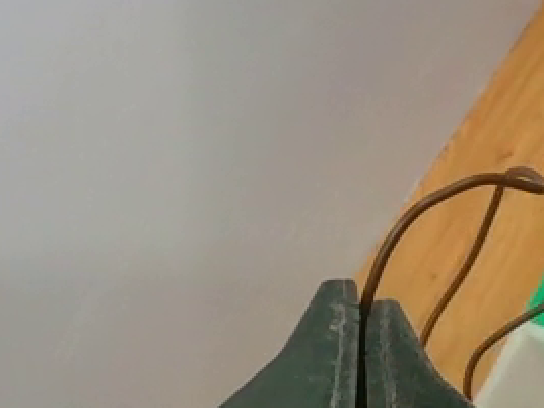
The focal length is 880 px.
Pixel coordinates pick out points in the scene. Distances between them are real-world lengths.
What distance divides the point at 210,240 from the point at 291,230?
0.300 ft

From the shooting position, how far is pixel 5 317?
746 mm

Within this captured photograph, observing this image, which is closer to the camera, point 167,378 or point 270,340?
point 167,378

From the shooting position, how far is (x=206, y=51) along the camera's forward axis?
0.788 meters

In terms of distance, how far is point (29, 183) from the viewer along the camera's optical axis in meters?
0.731

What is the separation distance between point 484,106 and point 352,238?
0.696 feet

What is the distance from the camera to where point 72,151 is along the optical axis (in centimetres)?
74.3

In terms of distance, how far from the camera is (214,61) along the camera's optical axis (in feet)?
2.602

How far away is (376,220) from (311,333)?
829 millimetres

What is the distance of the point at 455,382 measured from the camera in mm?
777

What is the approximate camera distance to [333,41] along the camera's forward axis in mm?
856

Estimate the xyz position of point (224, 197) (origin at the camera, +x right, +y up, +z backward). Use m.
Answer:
(-0.042, 0.006, -0.832)

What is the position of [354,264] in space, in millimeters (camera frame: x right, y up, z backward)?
(90, -65, -938)

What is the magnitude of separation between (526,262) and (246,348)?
0.949 feet

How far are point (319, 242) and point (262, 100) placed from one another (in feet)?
0.546

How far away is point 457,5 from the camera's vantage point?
93.1 cm

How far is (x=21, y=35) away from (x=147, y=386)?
1.106ft

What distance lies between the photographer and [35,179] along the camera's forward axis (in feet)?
2.406

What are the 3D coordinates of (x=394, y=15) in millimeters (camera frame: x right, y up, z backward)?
(127, 193, -889)
